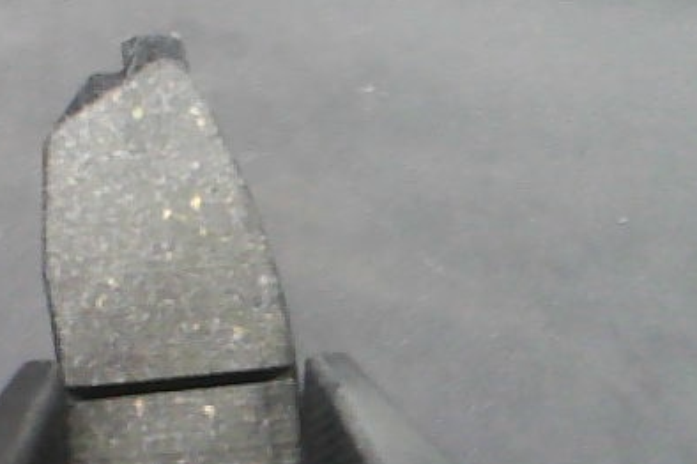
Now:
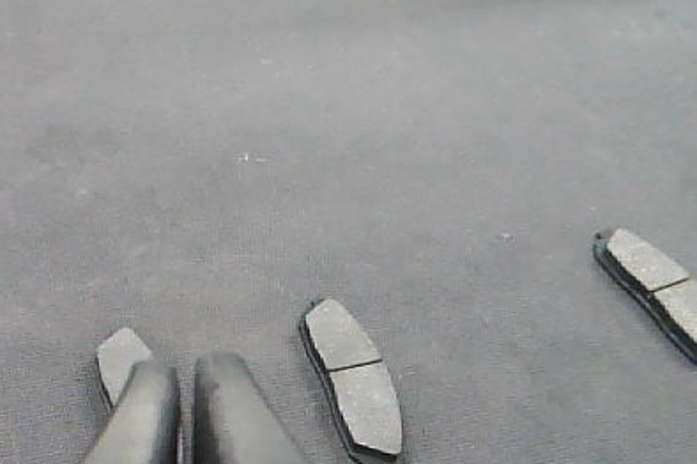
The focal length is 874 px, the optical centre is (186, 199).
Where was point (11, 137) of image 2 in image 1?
[137, 21]
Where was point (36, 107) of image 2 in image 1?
out of view
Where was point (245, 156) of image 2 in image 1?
[367, 88]
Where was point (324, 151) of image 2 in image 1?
[449, 99]
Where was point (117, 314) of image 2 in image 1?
hidden
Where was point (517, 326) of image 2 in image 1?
[621, 311]
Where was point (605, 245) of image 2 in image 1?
out of view
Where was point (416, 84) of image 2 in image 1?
[553, 52]
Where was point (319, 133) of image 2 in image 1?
[446, 81]
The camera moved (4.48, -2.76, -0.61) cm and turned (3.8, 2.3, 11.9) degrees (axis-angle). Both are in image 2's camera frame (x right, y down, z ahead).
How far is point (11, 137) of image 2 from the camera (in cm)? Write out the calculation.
Match in image 1: (137, 21)
Lens distortion: small
With the camera's turn undone = (137, 21) rotated by (-3.8, -2.3, -11.9) degrees = (73, 97)
Disparity in x = 73 - 11 = 62 px
Pixels from centre = 73 - 186 = -113 px
Depth = (focal length * move right - pixels from centre * move ahead) / disparity = (874 * 4.48 - (-113) * (-0.61)) / 62 = (3915.52 - 68.93) / 62 = 3846.59 / 62 = 62.0 cm
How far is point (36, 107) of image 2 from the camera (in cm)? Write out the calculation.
Match in image 1: out of view, so can't triangulate
Depth by eye ≈ 65.4 cm
